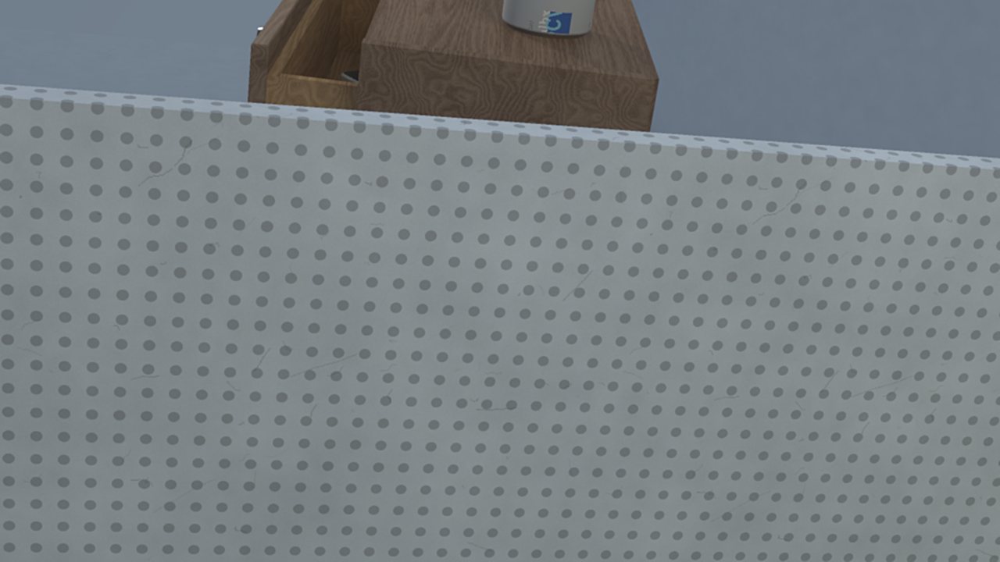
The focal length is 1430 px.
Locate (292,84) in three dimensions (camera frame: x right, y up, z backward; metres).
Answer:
(-0.142, 0.135, -0.984)

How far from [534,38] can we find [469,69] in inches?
3.48

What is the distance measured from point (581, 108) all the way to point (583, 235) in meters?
0.270

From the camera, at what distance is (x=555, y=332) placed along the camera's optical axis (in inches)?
28.91

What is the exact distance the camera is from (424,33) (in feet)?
3.271

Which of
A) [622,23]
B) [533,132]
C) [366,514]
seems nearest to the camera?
[533,132]

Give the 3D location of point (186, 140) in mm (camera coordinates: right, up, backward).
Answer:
(-145, 65, -661)

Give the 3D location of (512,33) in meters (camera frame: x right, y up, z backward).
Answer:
(0.009, 0.178, -1.030)

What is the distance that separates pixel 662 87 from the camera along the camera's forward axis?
5.128 m

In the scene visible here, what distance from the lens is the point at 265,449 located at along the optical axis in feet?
2.410

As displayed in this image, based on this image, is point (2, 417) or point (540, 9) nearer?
point (2, 417)

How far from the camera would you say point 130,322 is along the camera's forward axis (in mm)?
694

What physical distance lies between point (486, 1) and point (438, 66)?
18.2cm

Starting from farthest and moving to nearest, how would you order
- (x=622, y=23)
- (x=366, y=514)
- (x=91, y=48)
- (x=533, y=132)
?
(x=91, y=48), (x=622, y=23), (x=366, y=514), (x=533, y=132)

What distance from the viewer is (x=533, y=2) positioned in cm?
102.1

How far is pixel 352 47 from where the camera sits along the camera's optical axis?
140.7cm

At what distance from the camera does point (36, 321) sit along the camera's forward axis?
0.686m

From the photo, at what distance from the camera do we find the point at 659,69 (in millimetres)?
5125

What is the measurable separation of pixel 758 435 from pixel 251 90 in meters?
0.429

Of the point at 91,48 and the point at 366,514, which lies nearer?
the point at 366,514

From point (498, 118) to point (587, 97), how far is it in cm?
6.2

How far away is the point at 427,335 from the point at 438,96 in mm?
286
